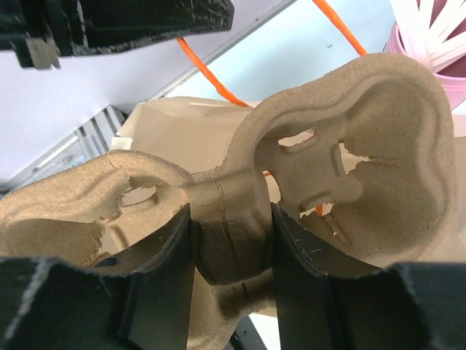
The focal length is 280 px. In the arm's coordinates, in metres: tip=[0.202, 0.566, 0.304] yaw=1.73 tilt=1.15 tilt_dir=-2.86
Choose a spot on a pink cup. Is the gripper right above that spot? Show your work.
Pink cup: at (452, 78)
Spot straight below the gripper: (231, 205)
Offset right in the picture ≈ 0.168 m
Offset up in the picture ≈ 0.118 m
Picture right, in the arm's axes = (cos(yaw), sin(yaw)) = (cos(1.73), sin(1.73)) = (-0.159, 0.987)
Picture up, in the arm's axes = (-sin(yaw), cos(yaw)) = (-0.987, -0.159)
Move = offset right × picture right + offset up × picture up = 0.168 × (-0.159, 0.987) + 0.118 × (-0.987, -0.159) = (-0.143, 0.147) m
Goal = tip + move = (0.202, 0.566) + (-0.143, 0.147) = (0.059, 0.713) m
Distance to move = √((-0.143)² + 0.147²) = 0.205 m
Lined up (within 0.02 m)? 0.205 ≥ 0.02, so no
